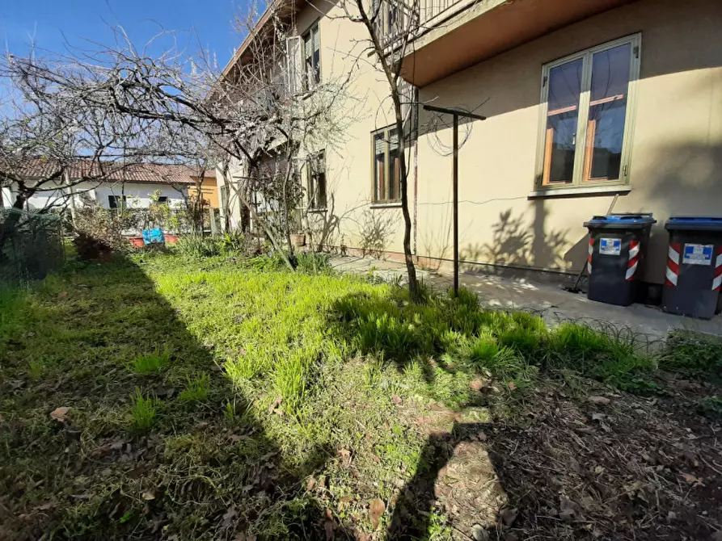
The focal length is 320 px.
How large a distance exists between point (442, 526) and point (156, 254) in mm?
9820

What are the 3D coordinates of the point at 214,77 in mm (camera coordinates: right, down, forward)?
(-2591, -3414, 5668)

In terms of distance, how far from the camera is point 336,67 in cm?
891

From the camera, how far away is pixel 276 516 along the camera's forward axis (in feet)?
4.48

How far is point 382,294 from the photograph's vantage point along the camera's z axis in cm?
421

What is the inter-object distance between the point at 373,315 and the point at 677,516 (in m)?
2.21

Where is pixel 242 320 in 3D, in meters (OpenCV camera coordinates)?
(-1.29, 0.55, 3.49)

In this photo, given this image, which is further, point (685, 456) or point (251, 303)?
point (251, 303)

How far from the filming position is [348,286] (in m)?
4.69

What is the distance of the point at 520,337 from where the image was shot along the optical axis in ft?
8.73

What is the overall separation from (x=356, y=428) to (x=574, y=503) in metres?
1.09

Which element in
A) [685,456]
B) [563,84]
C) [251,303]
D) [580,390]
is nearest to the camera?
[685,456]

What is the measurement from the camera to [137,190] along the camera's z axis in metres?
25.4

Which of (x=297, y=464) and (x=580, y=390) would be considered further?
(x=580, y=390)

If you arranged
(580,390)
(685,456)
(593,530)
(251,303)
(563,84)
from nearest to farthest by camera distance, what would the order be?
1. (593,530)
2. (685,456)
3. (580,390)
4. (251,303)
5. (563,84)

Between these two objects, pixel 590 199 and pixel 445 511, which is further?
pixel 590 199

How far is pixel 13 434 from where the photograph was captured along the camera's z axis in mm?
1859

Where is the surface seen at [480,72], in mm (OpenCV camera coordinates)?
(2126, -3526, 5688)

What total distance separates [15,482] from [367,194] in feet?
25.8

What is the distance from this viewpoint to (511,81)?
5289mm

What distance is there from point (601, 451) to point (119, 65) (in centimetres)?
686

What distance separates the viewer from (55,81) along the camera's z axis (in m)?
4.64

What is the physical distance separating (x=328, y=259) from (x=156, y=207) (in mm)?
10878
